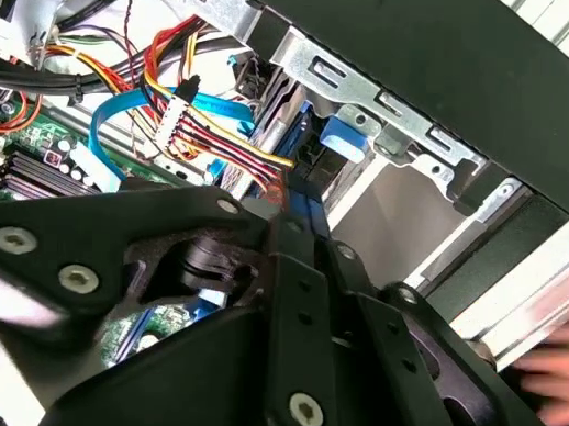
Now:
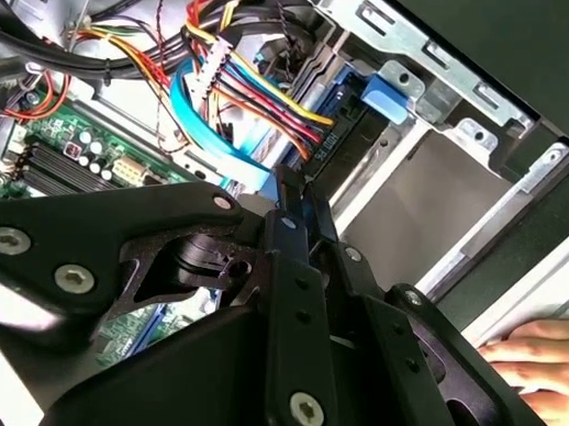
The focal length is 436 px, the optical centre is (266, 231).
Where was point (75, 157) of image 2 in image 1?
[55, 165]
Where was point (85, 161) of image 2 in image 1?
[66, 169]
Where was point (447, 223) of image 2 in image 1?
[416, 233]
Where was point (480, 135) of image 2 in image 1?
[437, 169]
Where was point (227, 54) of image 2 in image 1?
[185, 110]
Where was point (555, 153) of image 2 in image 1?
[507, 187]
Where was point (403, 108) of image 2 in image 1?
[360, 149]
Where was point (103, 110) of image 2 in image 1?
[80, 115]
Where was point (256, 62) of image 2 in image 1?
[230, 64]
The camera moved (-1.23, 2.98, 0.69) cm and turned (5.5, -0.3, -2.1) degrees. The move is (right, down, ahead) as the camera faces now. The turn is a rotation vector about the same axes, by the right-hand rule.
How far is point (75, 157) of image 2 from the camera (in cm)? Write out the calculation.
Match in image 1: (55, 165)
Lens distortion: small
Corrected for the turn = (55, 165) rotated by (-5.5, 0.3, 2.1) degrees = (62, 200)
Parallax in y = 200 - 157 = 43 px
Pixels from centre = 200 - 231 = -31 px
Depth = (focal length * move down - pixels from centre * move ahead) / parallax = (436 * 2.98 - (-31) * 0.69) / 43 = (1299.28 - (-21.39)) / 43 = 1320.67 / 43 = 30.7 cm
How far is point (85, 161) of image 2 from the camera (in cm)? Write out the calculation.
Match in image 1: (66, 169)
Lens distortion: small
Corrected for the turn = (66, 169) rotated by (-5.5, 0.3, 2.1) degrees = (72, 204)
Parallax in y = 204 - 161 = 43 px
Pixels from centre = 204 - 231 = -27 px
Depth = (focal length * move down - pixels from centre * move ahead) / parallax = (436 * 2.98 - (-27) * 0.69) / 43 = (1299.28 - (-18.63)) / 43 = 1317.91 / 43 = 30.6 cm
